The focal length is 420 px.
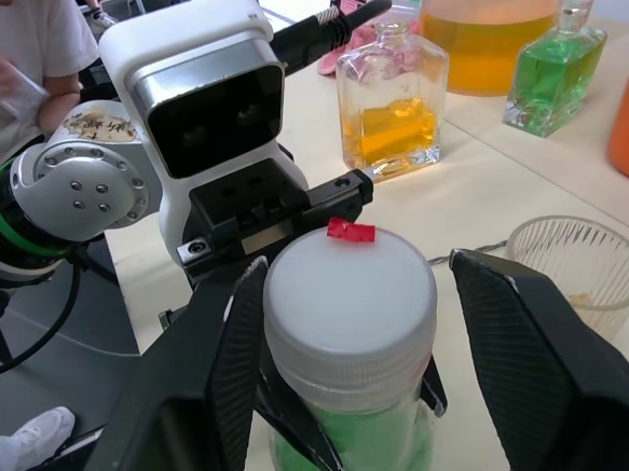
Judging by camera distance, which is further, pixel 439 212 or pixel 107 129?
pixel 439 212

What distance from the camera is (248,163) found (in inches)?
5.89

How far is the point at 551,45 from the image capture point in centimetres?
42.8

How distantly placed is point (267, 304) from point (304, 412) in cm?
3.9

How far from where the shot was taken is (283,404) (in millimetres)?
120

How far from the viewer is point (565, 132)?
47.0 centimetres

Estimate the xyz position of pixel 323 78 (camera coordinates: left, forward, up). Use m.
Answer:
(-0.012, 0.608, 0.227)

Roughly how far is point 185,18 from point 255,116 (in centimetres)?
3.2

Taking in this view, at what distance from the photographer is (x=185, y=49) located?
0.111m

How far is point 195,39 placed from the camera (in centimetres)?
11.1

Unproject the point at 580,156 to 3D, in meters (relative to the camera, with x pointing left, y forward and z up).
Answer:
(-0.279, 0.435, 0.082)

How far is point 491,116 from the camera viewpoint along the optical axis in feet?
1.650

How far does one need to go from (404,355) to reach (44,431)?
3.851 ft

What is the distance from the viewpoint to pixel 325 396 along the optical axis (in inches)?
3.92

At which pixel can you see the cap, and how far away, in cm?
(350,300), 9.7 cm

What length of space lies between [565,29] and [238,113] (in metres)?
0.452

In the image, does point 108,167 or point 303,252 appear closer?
point 303,252

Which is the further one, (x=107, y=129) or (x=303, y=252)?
(x=107, y=129)
